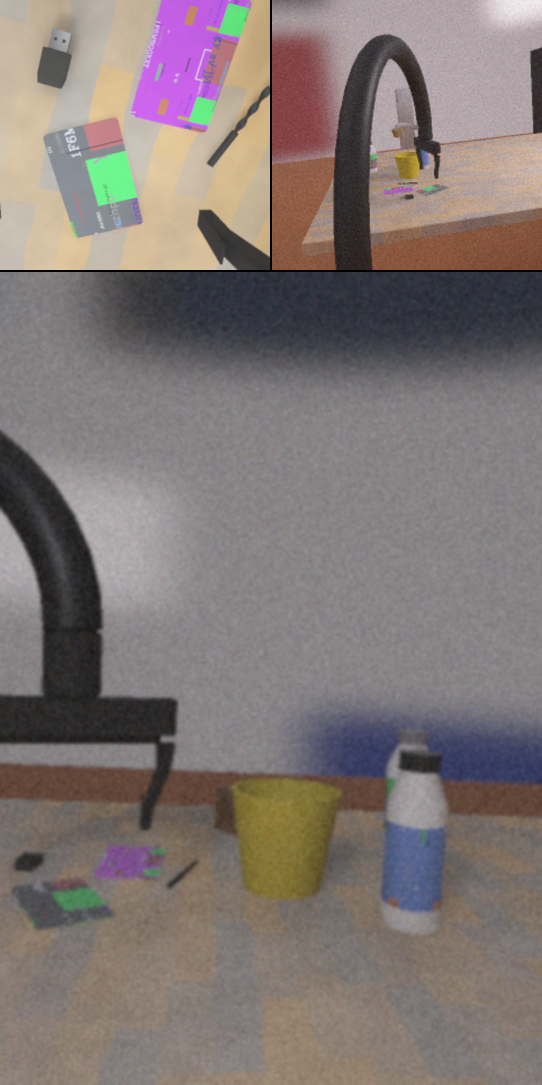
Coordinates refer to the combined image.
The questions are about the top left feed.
Input: How much distance separates the camera from the USB stick seen at [55, 60]?
Output: 145 millimeters
Input: How much distance separates the camera from the card seen at [94, 177]?
Output: 179 millimeters
Input: How much distance separates the camera from pixel [67, 5]?
Output: 147 millimeters
Input: How much distance separates the camera from pixel [162, 200]?
Output: 192 millimeters
Input: How much distance separates the camera from pixel [193, 111]?
Output: 176 millimeters
Input: How much distance separates the camera from pixel [248, 132]?
Output: 187 millimeters
